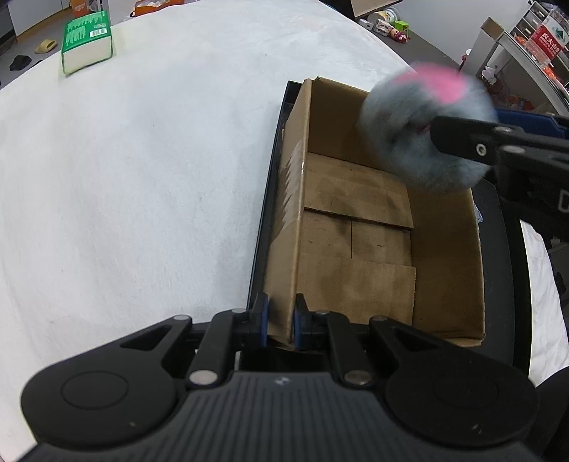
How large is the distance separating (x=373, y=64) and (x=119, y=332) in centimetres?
51.4

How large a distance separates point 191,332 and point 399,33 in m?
0.815

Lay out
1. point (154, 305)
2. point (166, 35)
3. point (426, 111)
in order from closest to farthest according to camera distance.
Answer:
point (426, 111) < point (154, 305) < point (166, 35)

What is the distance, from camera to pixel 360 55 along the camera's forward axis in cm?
37.2

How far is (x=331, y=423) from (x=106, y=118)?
339 mm

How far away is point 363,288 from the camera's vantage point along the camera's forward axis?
0.209 m

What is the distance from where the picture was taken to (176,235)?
20.6 cm

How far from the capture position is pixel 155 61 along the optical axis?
287mm

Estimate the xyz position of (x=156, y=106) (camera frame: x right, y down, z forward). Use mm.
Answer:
(-143, -151, 255)

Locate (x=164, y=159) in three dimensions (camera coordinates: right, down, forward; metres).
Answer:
(-0.112, -0.074, 0.231)

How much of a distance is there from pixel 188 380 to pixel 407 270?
214 millimetres

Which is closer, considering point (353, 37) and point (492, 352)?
point (492, 352)

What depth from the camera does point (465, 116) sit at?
8.3 cm

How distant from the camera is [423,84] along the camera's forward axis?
0.090 metres

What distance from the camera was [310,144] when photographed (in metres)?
0.233

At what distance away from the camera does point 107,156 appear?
222 mm

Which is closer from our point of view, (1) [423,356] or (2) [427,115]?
(1) [423,356]

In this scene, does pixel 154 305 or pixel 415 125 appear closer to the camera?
pixel 415 125

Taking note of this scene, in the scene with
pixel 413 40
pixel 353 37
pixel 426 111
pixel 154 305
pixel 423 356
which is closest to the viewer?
pixel 423 356

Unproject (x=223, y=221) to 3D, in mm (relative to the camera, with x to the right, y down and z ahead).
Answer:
(-48, -12, 218)

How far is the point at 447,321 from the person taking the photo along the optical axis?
160 mm

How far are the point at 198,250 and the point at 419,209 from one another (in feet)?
0.668

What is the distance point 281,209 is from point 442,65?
77.5 centimetres
